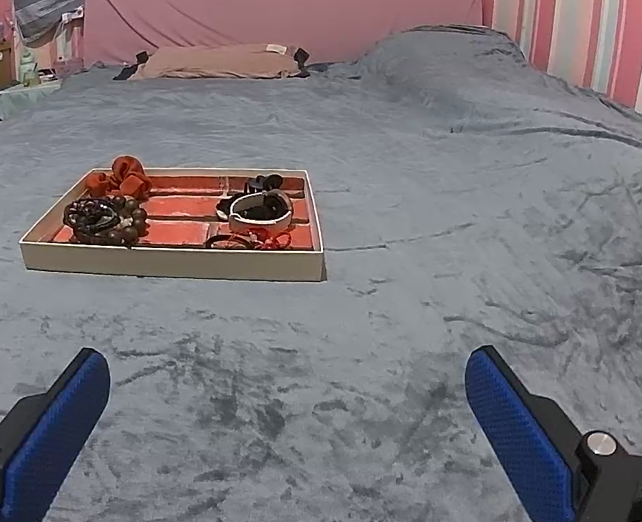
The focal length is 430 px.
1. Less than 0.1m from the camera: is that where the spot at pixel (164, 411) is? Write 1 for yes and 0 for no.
0
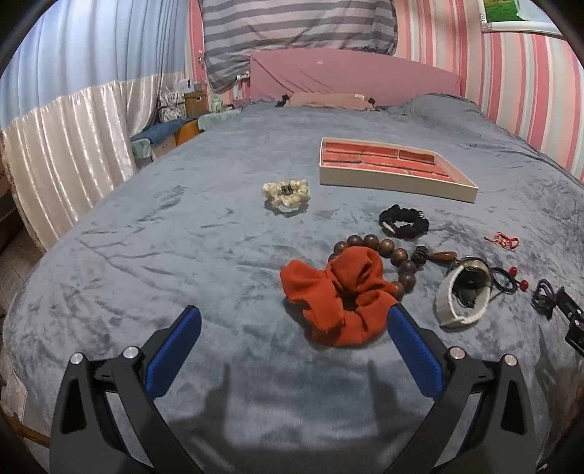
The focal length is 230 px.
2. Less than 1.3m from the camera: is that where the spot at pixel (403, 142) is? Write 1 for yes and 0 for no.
1
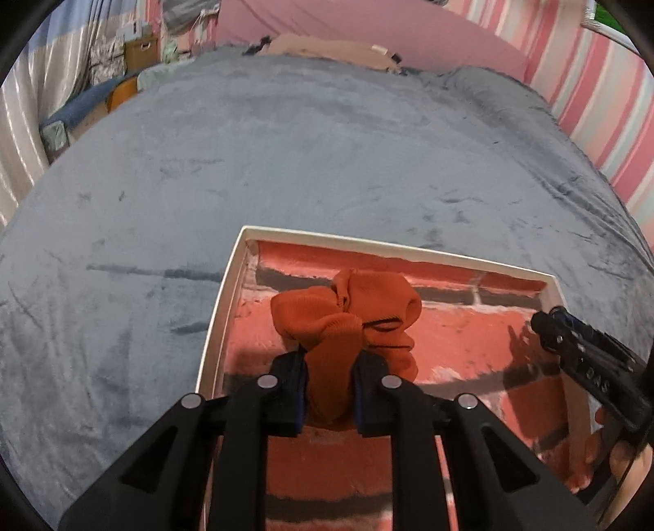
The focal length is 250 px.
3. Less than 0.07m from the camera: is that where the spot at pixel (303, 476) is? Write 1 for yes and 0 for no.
0
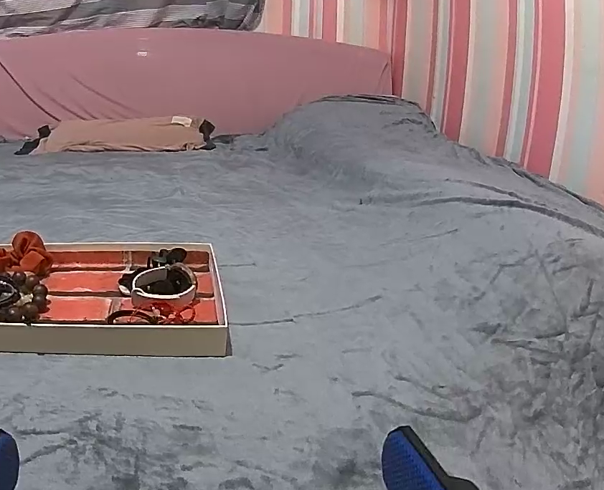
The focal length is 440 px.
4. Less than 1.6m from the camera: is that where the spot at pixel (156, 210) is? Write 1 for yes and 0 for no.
1
